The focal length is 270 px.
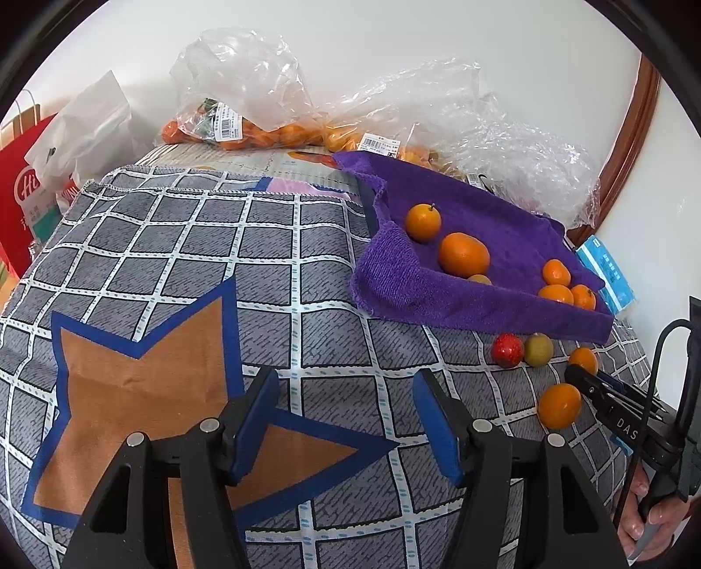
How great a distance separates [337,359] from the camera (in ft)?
0.431

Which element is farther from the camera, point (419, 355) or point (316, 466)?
point (419, 355)

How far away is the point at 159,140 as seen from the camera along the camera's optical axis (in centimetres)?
25.8

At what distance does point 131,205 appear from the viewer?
16.2 cm

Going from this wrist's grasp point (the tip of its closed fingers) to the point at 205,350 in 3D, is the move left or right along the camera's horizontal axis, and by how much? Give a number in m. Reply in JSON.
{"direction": "left", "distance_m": 0.067}

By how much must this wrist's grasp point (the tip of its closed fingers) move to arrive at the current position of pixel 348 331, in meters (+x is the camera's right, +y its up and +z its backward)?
(0.002, 0.020, -0.013)

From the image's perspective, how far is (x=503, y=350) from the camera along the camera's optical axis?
0.154 m

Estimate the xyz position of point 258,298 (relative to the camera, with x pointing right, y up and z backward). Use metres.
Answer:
(-0.049, 0.003, -0.146)

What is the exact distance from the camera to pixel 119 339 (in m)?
0.101

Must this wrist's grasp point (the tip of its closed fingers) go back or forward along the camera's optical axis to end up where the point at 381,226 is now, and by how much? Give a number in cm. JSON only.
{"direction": "forward", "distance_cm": 2.0}

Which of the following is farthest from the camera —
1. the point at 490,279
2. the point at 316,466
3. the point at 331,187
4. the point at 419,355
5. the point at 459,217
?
the point at 459,217

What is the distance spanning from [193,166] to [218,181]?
0.047 metres

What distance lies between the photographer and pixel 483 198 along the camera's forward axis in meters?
0.310

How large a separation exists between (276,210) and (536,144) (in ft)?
1.262

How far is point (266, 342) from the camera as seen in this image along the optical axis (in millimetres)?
128

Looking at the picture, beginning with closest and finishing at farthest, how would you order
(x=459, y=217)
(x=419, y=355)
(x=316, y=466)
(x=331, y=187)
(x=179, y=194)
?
(x=316, y=466), (x=419, y=355), (x=179, y=194), (x=331, y=187), (x=459, y=217)

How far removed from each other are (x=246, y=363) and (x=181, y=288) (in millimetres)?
64

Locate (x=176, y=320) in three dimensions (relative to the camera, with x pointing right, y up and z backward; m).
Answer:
(-0.088, -0.009, -0.120)

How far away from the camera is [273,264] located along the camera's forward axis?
16.6 cm

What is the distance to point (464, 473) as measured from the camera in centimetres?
5.8

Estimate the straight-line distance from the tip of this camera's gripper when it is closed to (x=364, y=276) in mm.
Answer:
55

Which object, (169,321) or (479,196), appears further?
(479,196)

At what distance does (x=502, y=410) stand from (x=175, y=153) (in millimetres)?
419

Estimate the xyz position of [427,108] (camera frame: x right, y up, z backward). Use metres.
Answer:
(0.125, 0.299, -0.318)

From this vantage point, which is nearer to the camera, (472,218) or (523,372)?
(523,372)

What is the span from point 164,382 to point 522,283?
305 millimetres

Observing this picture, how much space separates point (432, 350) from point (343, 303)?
0.059 meters
